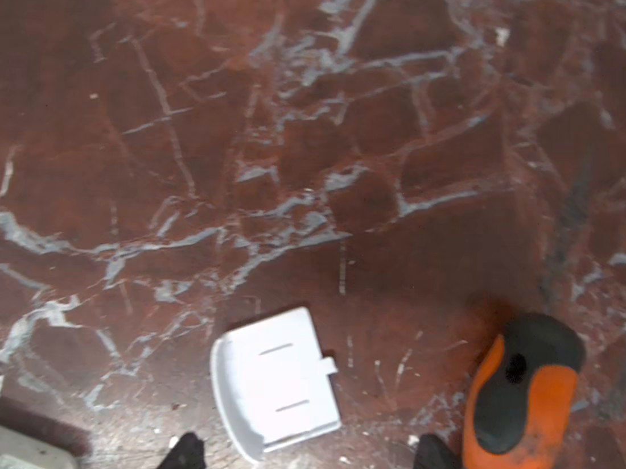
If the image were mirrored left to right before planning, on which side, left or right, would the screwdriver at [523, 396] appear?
left

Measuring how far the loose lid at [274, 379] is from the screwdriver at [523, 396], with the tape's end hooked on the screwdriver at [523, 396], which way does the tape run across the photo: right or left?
left

